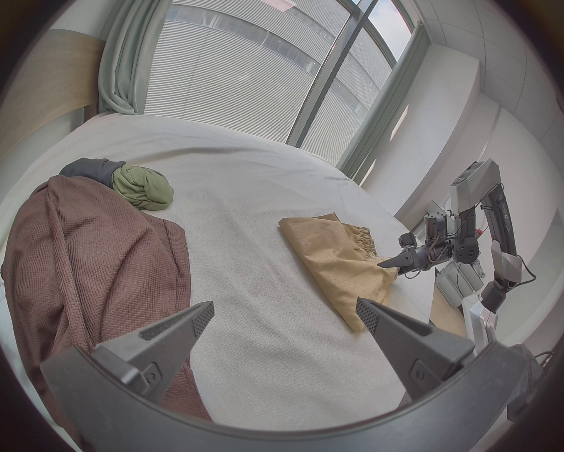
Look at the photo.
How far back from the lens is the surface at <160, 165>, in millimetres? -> 309 millimetres
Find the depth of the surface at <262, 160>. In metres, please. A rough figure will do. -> 0.61 metres
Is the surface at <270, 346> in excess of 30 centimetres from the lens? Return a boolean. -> false
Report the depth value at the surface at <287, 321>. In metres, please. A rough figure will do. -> 0.18 metres
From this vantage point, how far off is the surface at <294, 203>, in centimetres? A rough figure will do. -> 43 centimetres
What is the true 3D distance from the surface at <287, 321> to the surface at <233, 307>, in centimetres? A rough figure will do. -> 7 centimetres
